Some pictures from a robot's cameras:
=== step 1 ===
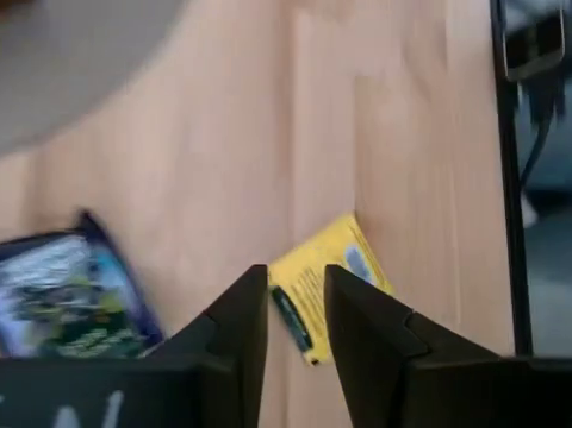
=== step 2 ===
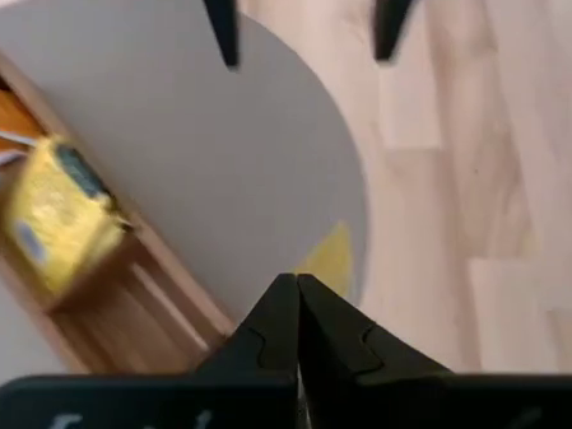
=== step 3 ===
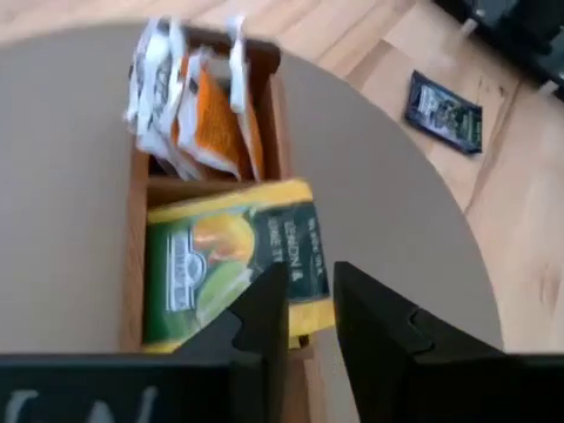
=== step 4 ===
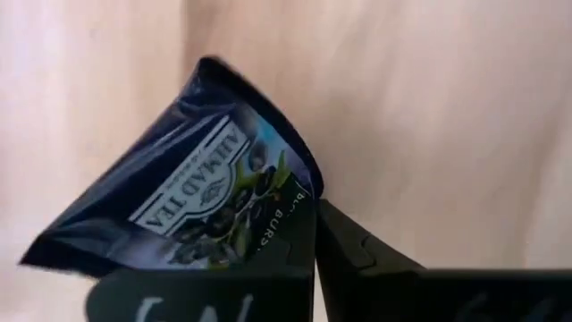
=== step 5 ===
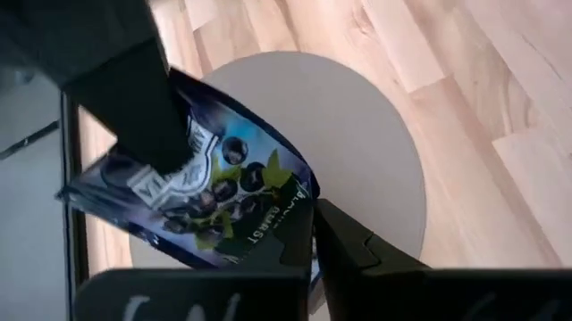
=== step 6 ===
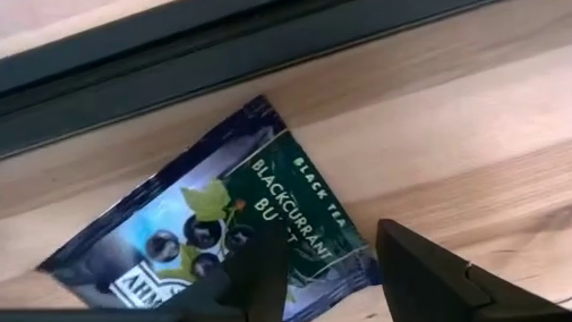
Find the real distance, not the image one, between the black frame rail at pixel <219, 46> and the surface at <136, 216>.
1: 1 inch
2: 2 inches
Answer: 2: 2 inches
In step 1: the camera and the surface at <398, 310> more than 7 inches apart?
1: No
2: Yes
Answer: 1: No
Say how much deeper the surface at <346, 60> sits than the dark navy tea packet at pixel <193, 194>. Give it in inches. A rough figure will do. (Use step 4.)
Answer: 1 inch
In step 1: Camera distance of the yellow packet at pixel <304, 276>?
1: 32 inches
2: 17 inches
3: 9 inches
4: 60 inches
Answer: 3: 9 inches
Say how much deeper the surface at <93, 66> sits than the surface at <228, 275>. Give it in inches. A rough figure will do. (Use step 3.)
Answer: 3 inches
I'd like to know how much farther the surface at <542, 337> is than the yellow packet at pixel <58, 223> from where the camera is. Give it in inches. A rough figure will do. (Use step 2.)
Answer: 2 inches
